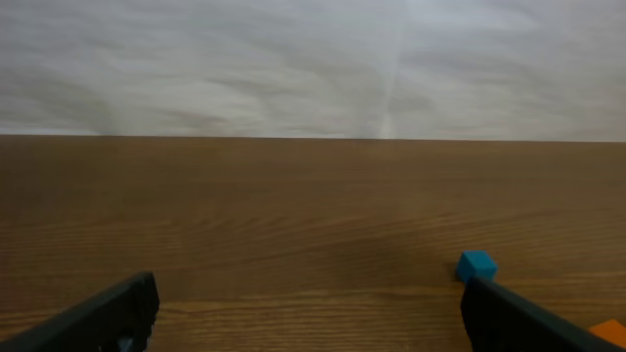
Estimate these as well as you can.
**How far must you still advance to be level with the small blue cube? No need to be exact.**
187mm

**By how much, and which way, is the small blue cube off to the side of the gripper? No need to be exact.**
163mm to the right

